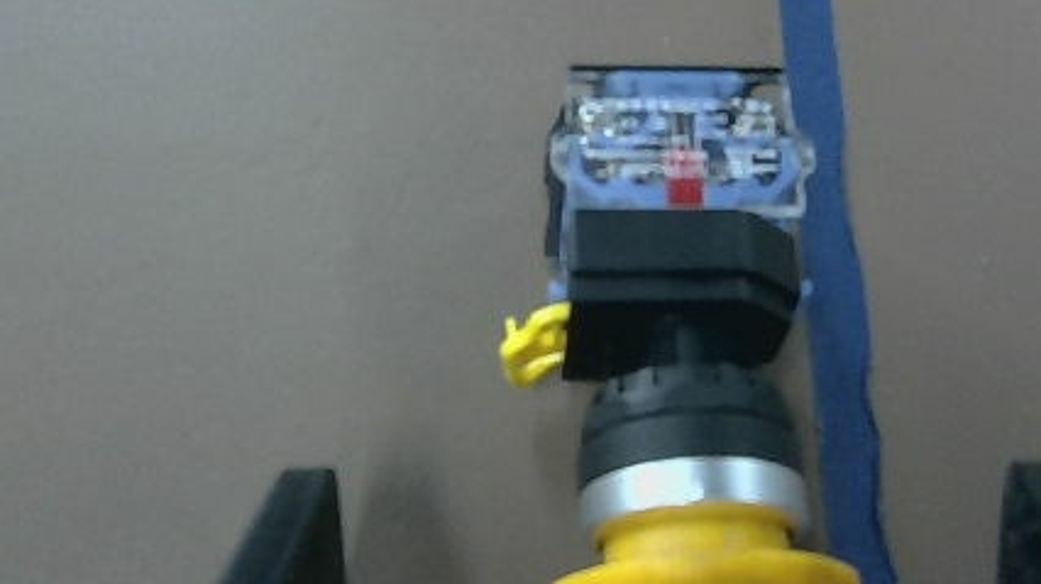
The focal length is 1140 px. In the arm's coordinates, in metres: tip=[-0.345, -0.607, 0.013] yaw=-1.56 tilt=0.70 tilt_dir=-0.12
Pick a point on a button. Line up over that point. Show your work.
Button: pixel (675, 353)
Where the gripper would land: (668, 505)
Offset right in the picture ≈ -0.002 m
Offset up in the picture ≈ 0.014 m
Picture right, in the arm's axes = (cos(yaw), sin(yaw)) = (cos(-1.56), sin(-1.56)) = (0.011, -1.000)
Picture up, in the arm's axes = (-sin(yaw), cos(yaw)) = (1.000, 0.011)
Move = offset right × picture right + offset up × picture up = -0.002 × (0.011, -1.000) + 0.014 × (1.000, 0.011) = (0.014, 0.002) m
Target = tip + move = (-0.345, -0.607) + (0.014, 0.002) = (-0.331, -0.605) m
Distance to move = √(0.014² + 0.002²) = 0.014 m
Lined up before moving (within 0.02 m)? 0.014 < 0.02, so yes
